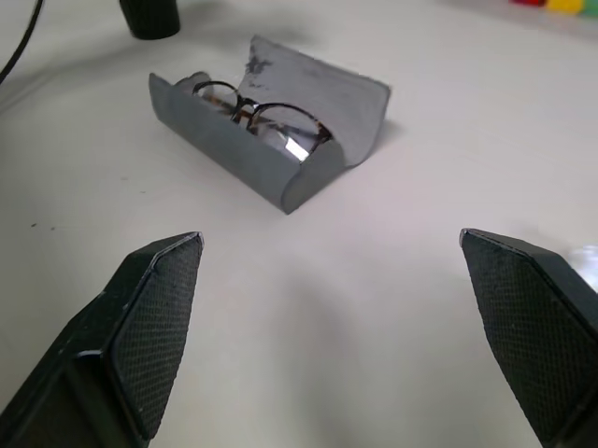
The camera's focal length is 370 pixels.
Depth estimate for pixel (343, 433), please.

13.9 cm.

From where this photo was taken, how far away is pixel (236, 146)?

24.2 cm.

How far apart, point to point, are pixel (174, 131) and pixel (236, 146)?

8.3 cm.

